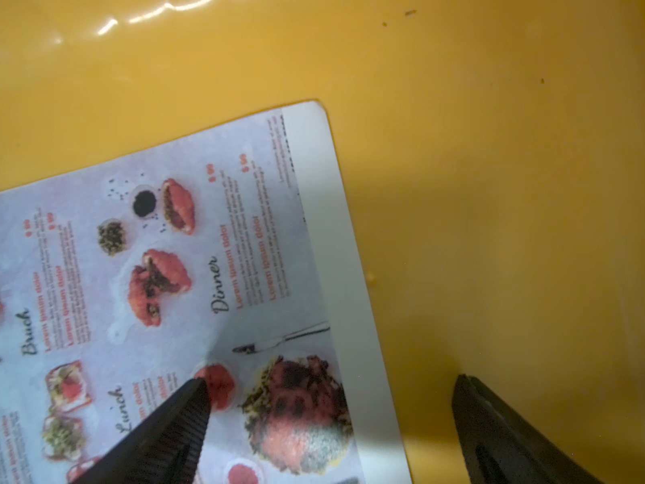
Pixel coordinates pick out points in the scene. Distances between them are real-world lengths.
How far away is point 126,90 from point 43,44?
0.038 metres

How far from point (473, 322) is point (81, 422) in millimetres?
149

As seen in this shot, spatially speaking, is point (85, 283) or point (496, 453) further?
point (85, 283)

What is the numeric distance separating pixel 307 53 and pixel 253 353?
10.4cm

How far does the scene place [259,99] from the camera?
0.099 meters

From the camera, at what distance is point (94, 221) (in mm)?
104

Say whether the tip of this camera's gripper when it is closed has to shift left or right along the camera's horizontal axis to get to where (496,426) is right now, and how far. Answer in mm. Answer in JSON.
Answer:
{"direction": "right", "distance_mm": 42}

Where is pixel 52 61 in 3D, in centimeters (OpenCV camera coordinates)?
(-10.5, -6.5, 10.6)

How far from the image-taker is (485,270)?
0.094m

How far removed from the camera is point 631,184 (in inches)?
3.45

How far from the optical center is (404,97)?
96mm

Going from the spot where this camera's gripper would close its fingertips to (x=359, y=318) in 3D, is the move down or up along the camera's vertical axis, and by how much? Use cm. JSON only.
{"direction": "up", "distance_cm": 2.4}

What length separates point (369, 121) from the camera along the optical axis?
97mm

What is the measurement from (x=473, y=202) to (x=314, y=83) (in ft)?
0.226

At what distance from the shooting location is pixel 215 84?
101 mm

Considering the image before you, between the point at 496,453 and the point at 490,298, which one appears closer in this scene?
the point at 496,453

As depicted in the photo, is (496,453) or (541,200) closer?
(496,453)

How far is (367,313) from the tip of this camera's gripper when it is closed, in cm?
3.0

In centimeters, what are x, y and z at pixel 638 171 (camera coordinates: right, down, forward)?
(10.3, -2.1, 8.6)

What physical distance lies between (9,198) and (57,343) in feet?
0.183

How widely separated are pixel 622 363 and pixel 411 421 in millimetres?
73

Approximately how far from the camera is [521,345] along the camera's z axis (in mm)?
93

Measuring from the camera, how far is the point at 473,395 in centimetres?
7.8

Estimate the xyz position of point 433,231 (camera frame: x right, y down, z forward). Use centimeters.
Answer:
(3.9, -0.4, 9.5)

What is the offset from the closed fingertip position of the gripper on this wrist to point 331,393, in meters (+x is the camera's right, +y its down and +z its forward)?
(0.002, 0.001, 0.002)
